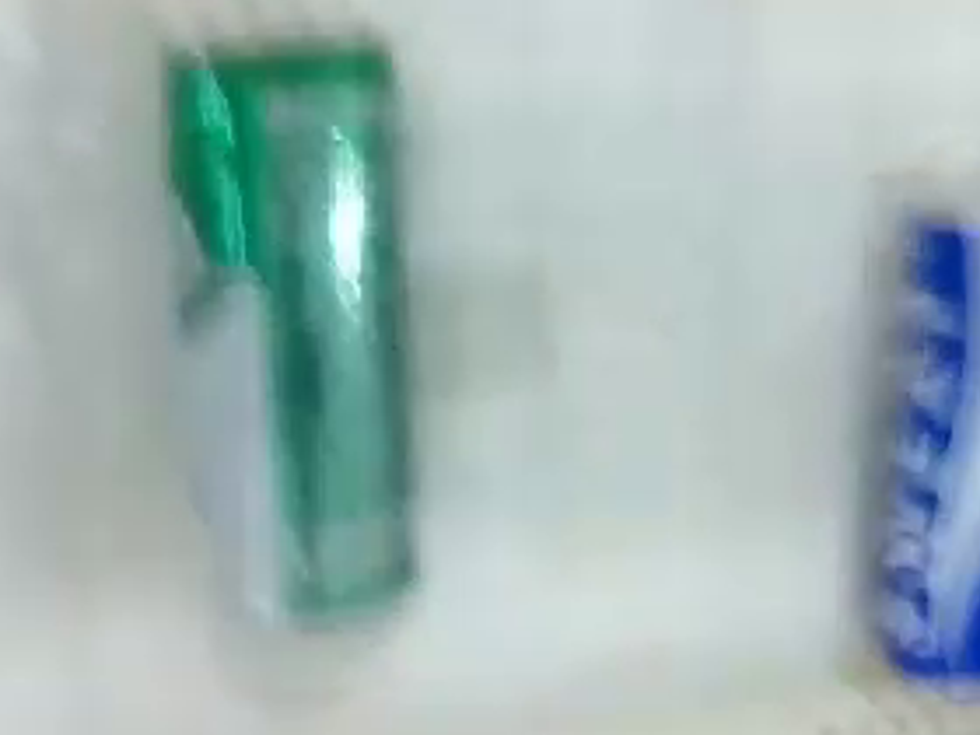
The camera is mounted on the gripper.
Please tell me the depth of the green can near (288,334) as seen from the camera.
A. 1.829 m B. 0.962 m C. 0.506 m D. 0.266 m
D
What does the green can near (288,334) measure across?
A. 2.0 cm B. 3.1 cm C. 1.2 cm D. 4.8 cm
D
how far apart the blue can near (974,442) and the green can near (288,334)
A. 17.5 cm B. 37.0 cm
A
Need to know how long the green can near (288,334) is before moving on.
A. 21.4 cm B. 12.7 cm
B
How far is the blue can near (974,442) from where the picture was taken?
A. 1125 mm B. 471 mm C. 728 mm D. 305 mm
D
